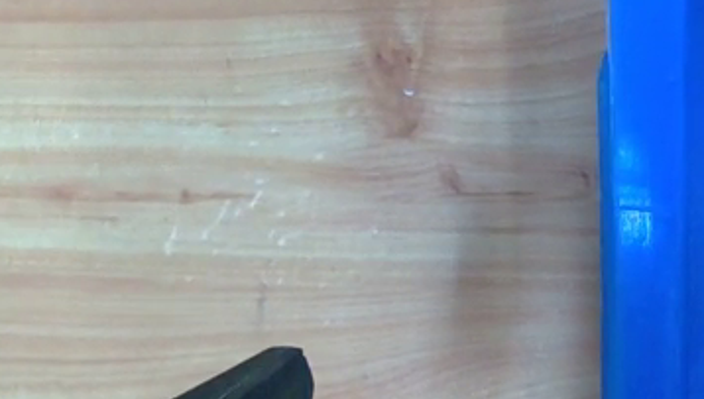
### Is the camera more than 40 centimeters away from the surface at [472, 333]?
no

### Is the camera more than 40 centimeters away from the surface at [272, 150]?
no

### Is the camera more than 10 centimeters away from the surface at [482, 101]?
yes

